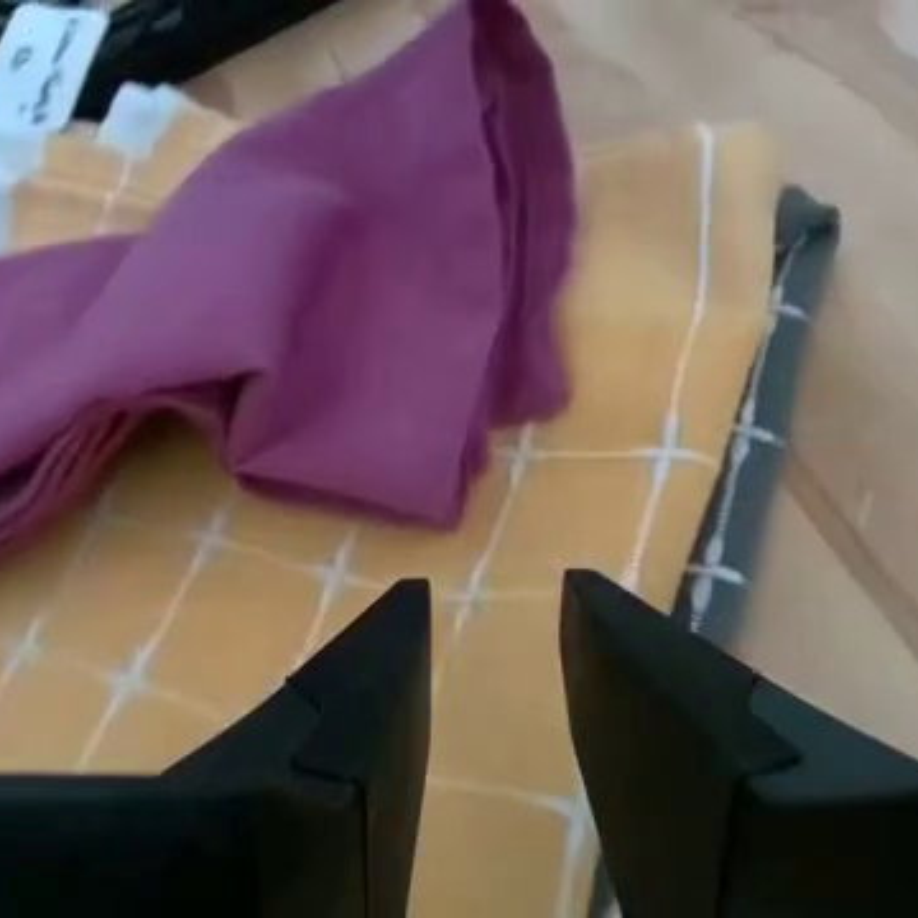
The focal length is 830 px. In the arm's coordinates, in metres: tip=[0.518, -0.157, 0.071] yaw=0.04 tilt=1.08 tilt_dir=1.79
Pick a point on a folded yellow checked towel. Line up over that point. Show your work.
Folded yellow checked towel: at (121, 677)
Going straight down, the gripper lands at: (565, 719)
Offset right in the image ≈ -0.089 m
Offset up in the image ≈ 0.020 m
Image right, in the arm's axes = (cos(yaw), sin(yaw)) = (cos(0.04), sin(0.04)) = (0.999, 0.040)
Image up, in the arm's axes = (-sin(yaw), cos(yaw)) = (-0.040, 0.999)
Move = offset right · image right + offset up · image up = -0.089 · (0.999, 0.040) + 0.020 · (-0.040, 0.999) = (-0.090, 0.016) m
New position = tip + move = (0.518, -0.157) + (-0.090, 0.016) = (0.428, -0.141) m
Length of the move = √((-0.090)² + 0.016²) = 0.091 m
Already lined up (within 0.02 m)? 0.091 ≥ 0.02, so no
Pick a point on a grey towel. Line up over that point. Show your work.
Grey towel: at (761, 383)
Going straight down, the gripper lands at: (565, 719)
Offset right in the image ≈ 0.049 m
Offset up in the image ≈ 0.071 m
Image right, in the arm's axes = (cos(yaw), sin(yaw)) = (cos(0.04), sin(0.04)) = (0.999, 0.040)
Image up, in the arm's axes = (-sin(yaw), cos(yaw)) = (-0.040, 0.999)
Move = offset right · image right + offset up · image up = 0.049 · (0.999, 0.040) + 0.071 · (-0.040, 0.999) = (0.046, 0.073) m
New position = tip + move = (0.518, -0.157) + (0.046, 0.073) = (0.564, -0.084) m
Length of the move = √(0.046² + 0.073²) = 0.086 m
Already lined up (within 0.02 m)? 0.086 ≥ 0.02, so no
